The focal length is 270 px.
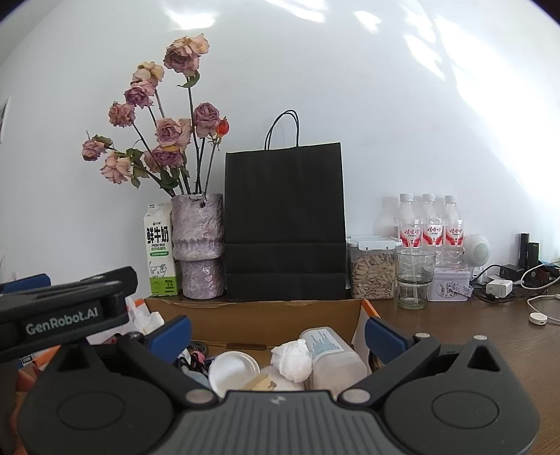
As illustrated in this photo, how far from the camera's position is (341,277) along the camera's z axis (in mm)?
518

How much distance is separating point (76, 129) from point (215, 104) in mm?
600

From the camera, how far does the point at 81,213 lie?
2.481 ft

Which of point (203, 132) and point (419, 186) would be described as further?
point (419, 186)

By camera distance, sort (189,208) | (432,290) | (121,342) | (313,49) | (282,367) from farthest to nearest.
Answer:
(313,49) → (189,208) → (432,290) → (282,367) → (121,342)

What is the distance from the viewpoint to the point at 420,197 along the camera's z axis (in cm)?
57.4

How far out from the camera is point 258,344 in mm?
346

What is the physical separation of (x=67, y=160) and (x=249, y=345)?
0.972m

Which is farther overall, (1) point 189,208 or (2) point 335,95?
(2) point 335,95

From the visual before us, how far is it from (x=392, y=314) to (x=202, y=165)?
53.5 centimetres

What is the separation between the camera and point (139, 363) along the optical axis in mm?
63

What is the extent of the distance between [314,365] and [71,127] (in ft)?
3.669

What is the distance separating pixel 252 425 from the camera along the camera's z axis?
0.042m

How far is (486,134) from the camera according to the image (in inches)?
21.52

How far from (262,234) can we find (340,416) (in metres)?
0.509

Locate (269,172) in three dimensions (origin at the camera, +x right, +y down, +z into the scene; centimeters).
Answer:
(-2.1, -11.5, 55.2)

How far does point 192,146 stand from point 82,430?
62.1 cm

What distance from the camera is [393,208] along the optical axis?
23.83 inches

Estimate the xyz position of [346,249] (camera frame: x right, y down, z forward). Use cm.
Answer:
(13.2, 4.3, 51.6)

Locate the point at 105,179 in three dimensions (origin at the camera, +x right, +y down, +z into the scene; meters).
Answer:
(-0.567, -0.172, 0.730)

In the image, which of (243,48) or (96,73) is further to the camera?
(96,73)

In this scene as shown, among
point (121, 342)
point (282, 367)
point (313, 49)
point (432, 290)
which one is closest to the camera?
point (121, 342)

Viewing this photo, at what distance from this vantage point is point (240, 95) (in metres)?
0.643
